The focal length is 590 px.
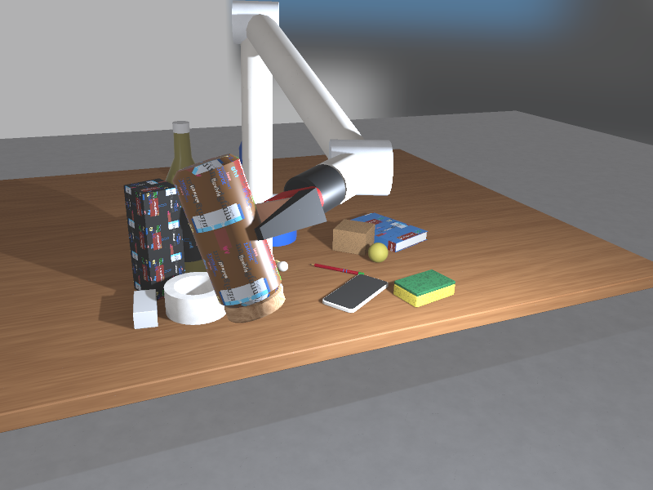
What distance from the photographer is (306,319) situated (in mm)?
1034

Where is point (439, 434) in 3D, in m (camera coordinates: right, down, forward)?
(0.325, 0.542, 1.707)

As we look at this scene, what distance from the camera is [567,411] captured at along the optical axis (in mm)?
1820

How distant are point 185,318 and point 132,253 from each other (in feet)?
0.595

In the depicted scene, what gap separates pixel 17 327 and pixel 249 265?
0.653 m

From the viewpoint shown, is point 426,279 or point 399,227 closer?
point 426,279

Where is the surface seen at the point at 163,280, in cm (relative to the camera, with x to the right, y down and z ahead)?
(-29.5, 6.4, 107.9)

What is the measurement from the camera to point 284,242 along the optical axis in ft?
4.388

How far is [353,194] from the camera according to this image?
67.6cm

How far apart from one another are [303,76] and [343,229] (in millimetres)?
540

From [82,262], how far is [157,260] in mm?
263

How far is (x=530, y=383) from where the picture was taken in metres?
1.948

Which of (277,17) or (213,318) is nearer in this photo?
(277,17)

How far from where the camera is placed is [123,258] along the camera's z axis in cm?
125.0

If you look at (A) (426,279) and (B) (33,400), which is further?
(A) (426,279)

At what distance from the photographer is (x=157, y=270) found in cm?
106.3

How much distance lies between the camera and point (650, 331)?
7.485ft
